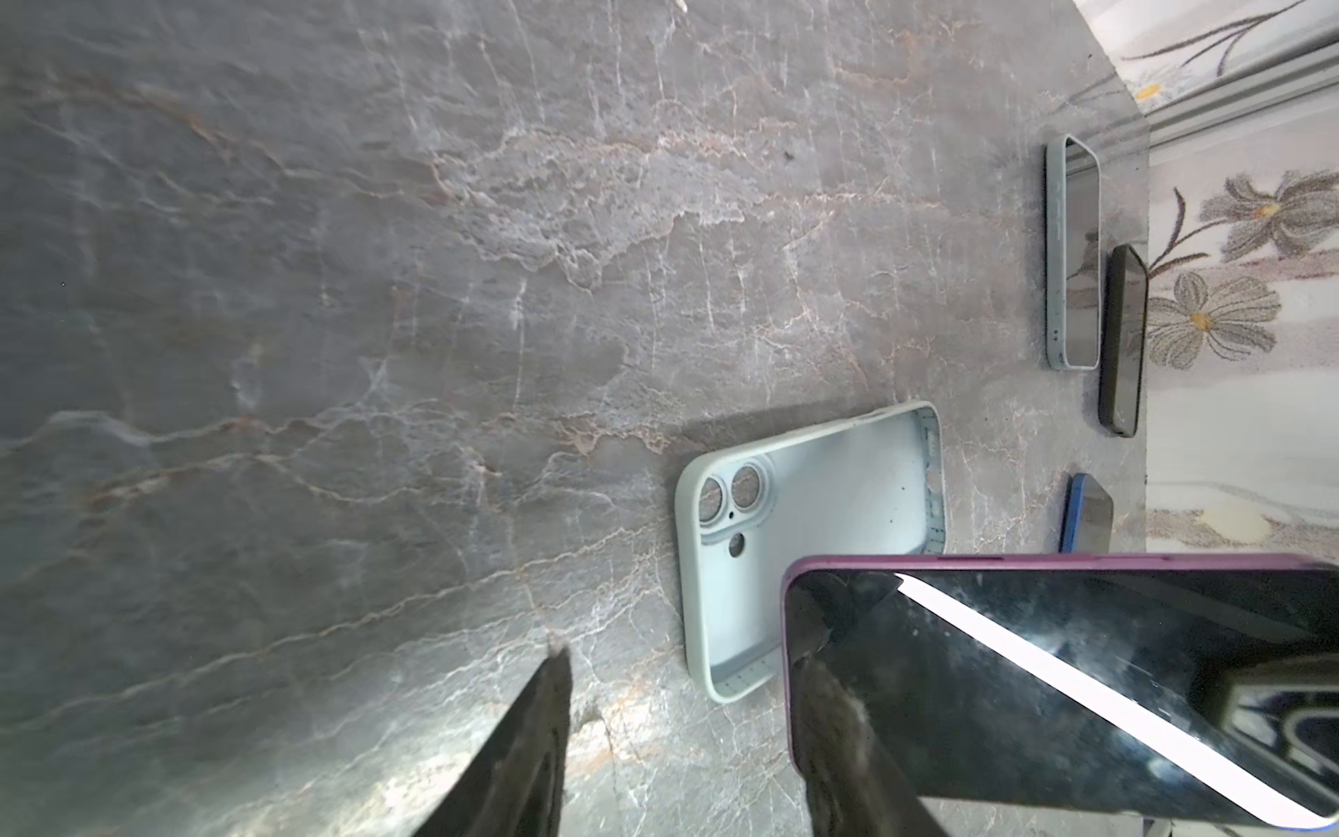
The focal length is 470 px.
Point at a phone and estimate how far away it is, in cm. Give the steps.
Pixel: (1127, 277)
Endpoints: (1117, 434), (1130, 246)
Size in the image = sqrt((1130 - 1117)**2 + (434 - 246)**2) = 188 px
Real size ~ 15.4 cm
Depth = focal length * real size / size in the image = 470 * 15.4 / 188 = 38.5 cm
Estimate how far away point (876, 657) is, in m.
0.14
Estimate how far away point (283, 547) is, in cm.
9.4
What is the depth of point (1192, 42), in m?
0.46
